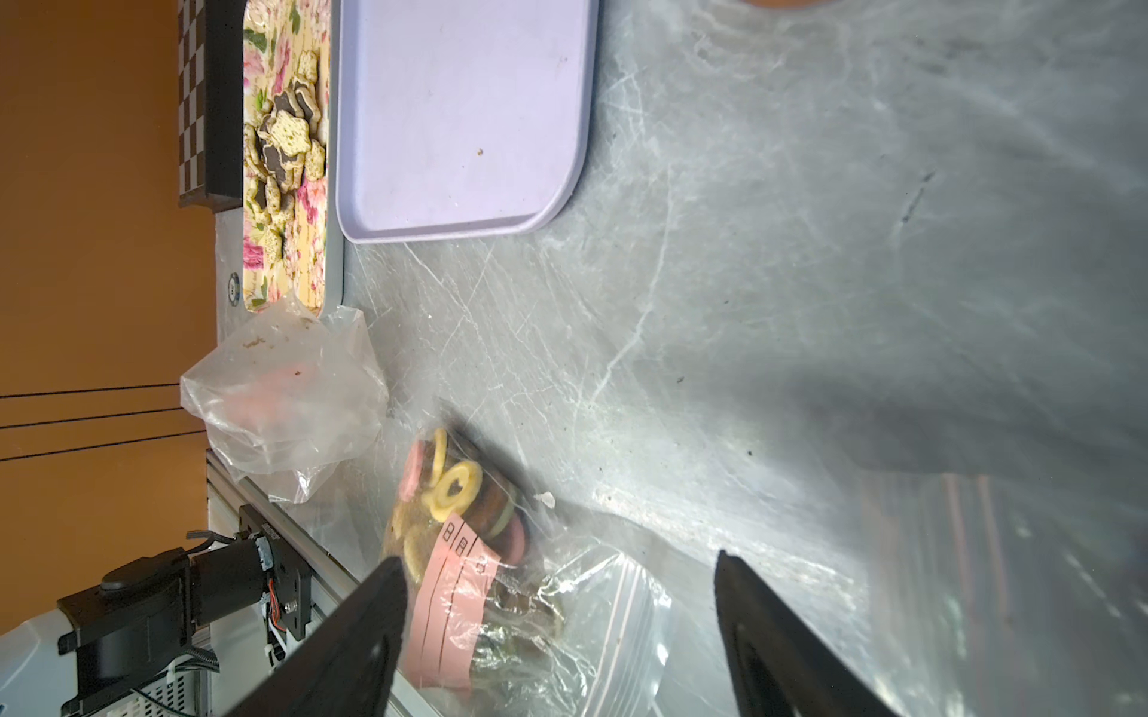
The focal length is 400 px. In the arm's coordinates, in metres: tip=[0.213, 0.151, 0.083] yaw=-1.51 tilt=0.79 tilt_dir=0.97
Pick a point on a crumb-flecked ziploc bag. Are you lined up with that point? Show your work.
Crumb-flecked ziploc bag: at (536, 613)
Going straight down, the gripper lands at: (685, 492)
Gap right in the picture ≈ -0.069 m
Gap up in the picture ≈ -0.067 m
Picture right, in the arm's axes = (cos(yaw), sin(yaw)) = (cos(-1.51), sin(-1.51)) = (0.061, -0.998)
Picture up, in the arm's axes = (-sin(yaw), cos(yaw)) = (0.998, 0.061)
Move = gap right * picture right + gap up * picture up = -0.069 * (0.061, -0.998) + (-0.067) * (0.998, 0.061) = (-0.071, 0.065) m
Target = tip + move = (0.213, 0.151) + (-0.071, 0.065) = (0.142, 0.216) m
Distance to move = sqrt((-0.071)^2 + 0.065^2) = 0.096 m
Lined up (within 0.02 m)? 0.096 >= 0.02, so no
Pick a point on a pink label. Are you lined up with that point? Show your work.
Pink label: at (464, 563)
Going straight down, the gripper lands at: (685, 492)
Gap right in the picture ≈ -0.093 m
Gap up in the picture ≈ -0.043 m
Picture right, in the arm's axes = (cos(yaw), sin(yaw)) = (cos(-1.51), sin(-1.51)) = (0.061, -0.998)
Picture up, in the arm's axes = (-sin(yaw), cos(yaw)) = (0.998, 0.061)
Move = gap right * picture right + gap up * picture up = -0.093 * (0.061, -0.998) + (-0.043) * (0.998, 0.061) = (-0.049, 0.090) m
Target = tip + move = (0.213, 0.151) + (-0.049, 0.090) = (0.164, 0.241) m
Distance to move = sqrt((-0.049)^2 + 0.090^2) = 0.102 m
Lined up (within 0.02 m)? 0.102 >= 0.02, so no
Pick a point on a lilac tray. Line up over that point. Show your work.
Lilac tray: at (464, 78)
Going straight down, the gripper lands at: (685, 492)
Gap right in the picture ≈ -0.124 m
Gap up in the picture ≈ 0.188 m
Picture right, in the arm's axes = (cos(yaw), sin(yaw)) = (cos(-1.51), sin(-1.51)) = (0.061, -0.998)
Picture up, in the arm's axes = (-sin(yaw), cos(yaw)) = (0.998, 0.061)
Move = gap right * picture right + gap up * picture up = -0.124 * (0.061, -0.998) + 0.188 * (0.998, 0.061) = (0.180, 0.135) m
Target = tip + move = (0.213, 0.151) + (0.180, 0.135) = (0.393, 0.286) m
Distance to move = sqrt(0.180^2 + 0.135^2) = 0.225 m
Already lined up (within 0.02 m)? 0.225 >= 0.02, so no
